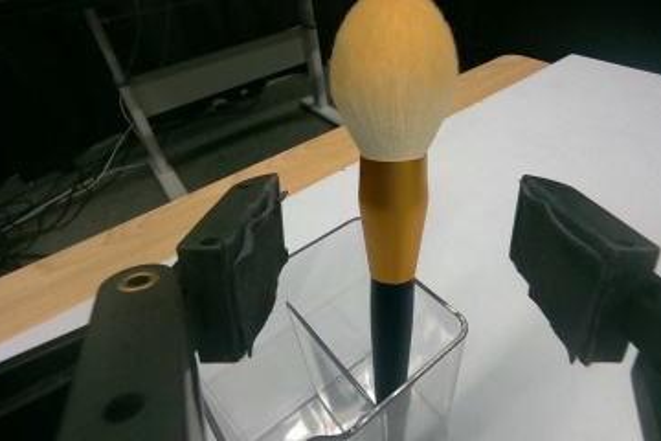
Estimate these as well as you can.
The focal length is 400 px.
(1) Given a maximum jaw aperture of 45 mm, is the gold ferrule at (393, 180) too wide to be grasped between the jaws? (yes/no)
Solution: no
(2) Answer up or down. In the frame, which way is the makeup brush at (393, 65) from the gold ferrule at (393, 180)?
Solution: up
